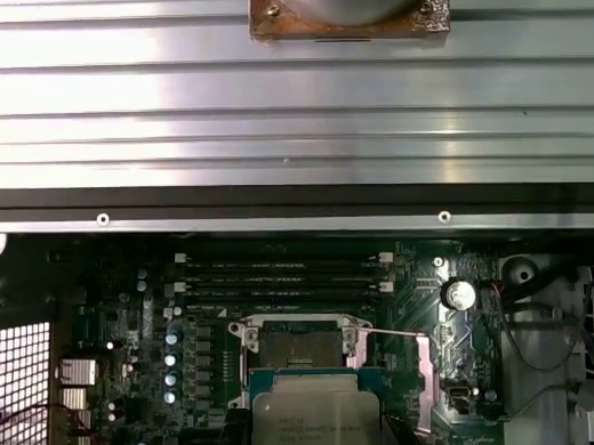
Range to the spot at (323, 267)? It's roughly 326 mm from the lens.
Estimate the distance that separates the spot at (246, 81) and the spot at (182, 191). 214 mm
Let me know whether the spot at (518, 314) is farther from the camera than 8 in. yes
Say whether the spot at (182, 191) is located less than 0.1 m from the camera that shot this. no
